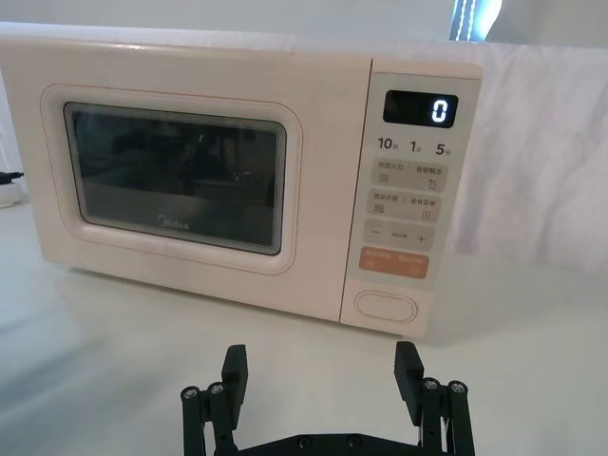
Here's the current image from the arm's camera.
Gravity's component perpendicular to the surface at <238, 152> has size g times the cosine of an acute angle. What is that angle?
88 degrees.
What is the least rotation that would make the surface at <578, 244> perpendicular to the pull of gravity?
88 degrees.
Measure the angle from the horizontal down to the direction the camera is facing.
23 degrees.
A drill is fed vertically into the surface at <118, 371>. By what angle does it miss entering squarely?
0 degrees.
